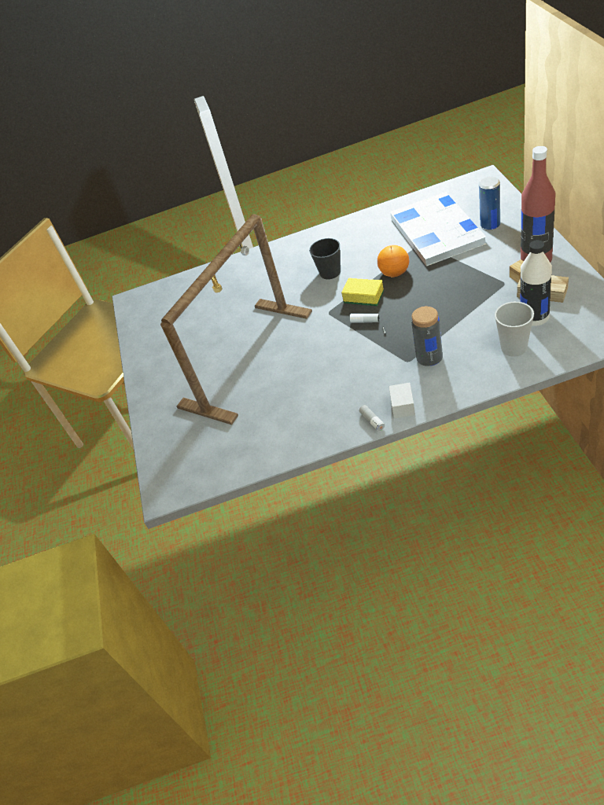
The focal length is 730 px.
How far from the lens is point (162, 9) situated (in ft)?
11.33

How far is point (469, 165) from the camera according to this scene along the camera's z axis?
381.0cm

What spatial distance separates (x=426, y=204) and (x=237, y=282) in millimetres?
573

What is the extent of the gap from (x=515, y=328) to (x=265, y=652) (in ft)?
4.28

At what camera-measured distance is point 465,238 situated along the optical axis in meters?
1.91

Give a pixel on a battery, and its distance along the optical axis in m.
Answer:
[371, 417], 1.577 m

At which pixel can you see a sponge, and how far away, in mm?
[362,292], 1833 mm

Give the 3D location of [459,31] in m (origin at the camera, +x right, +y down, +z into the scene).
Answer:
(0.848, -1.997, 3.929)

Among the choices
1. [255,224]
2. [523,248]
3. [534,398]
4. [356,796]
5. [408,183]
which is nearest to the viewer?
[255,224]

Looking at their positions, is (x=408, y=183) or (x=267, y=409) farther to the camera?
(x=408, y=183)

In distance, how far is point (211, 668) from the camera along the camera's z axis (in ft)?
7.45

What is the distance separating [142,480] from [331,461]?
42.3cm

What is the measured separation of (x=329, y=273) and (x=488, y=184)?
463 millimetres

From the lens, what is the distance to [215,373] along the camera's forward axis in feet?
5.92

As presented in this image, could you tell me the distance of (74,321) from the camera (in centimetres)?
284.7

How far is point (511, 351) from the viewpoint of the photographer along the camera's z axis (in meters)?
1.62

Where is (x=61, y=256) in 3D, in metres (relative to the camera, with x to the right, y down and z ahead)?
(-0.895, -0.544, 2.724)

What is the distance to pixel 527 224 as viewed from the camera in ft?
5.69

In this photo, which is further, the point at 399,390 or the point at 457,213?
the point at 457,213
